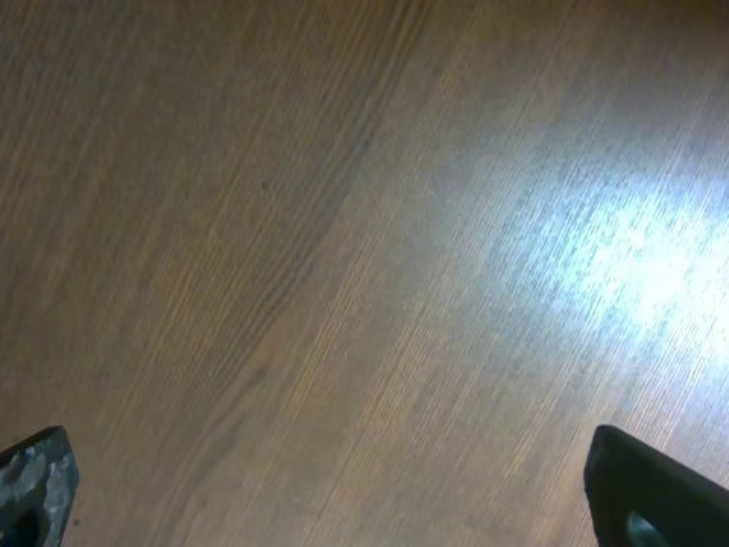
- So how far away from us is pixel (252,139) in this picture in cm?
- It's 28.9 centimetres away.
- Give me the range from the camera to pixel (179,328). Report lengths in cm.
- About 29.4 centimetres.
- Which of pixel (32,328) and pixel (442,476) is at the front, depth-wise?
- Pixel (32,328), by the look of it.
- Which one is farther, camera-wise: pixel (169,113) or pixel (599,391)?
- pixel (599,391)
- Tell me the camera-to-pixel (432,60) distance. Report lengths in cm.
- 30.3 centimetres.
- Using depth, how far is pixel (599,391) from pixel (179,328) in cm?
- Approximately 28.5 centimetres.
